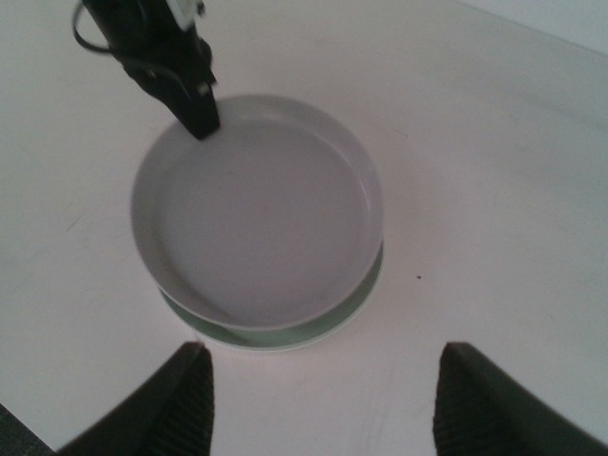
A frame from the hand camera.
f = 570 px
The bowls at pixel <259, 228> is at a depth of 18.4 in.
The surface at <153, 63> is at a depth of 14.2 in.
The surface at <345, 241> is at a depth of 18.1 in.
The surface at <321, 160> is at a depth of 19.4 in.
The surface at <313, 245> is at a depth of 18.1 in.
The surface at <200, 204> is at a depth of 18.8 in.
Measured from the camera, the surface at <352, 267> is 17.6 in away.
